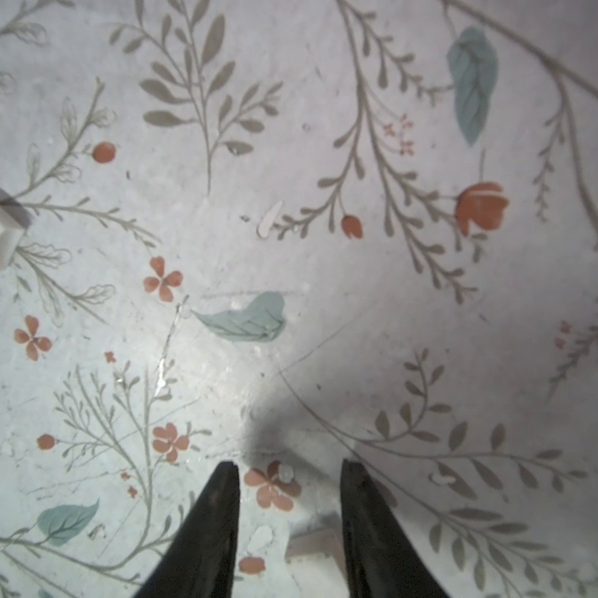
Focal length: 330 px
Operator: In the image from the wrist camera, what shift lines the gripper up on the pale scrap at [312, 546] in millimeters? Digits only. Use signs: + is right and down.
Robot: (6, 25)
